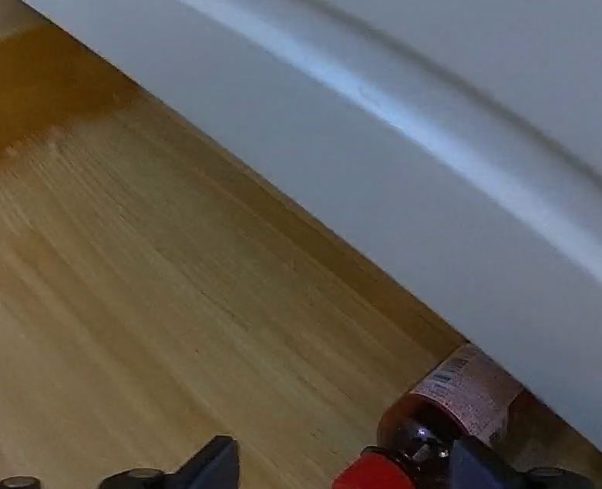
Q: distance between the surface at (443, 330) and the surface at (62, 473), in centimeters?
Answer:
I'd say 18.9 cm.
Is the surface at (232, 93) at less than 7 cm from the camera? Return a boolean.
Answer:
false
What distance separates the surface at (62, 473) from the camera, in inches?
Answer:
Roughly 7.8 in from the viewpoint.
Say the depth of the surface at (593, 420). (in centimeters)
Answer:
It's 11.5 cm away.
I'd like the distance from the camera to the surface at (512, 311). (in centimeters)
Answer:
Roughly 12.0 cm from the viewpoint.
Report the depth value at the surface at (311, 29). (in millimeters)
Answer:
Looks like 125 mm.
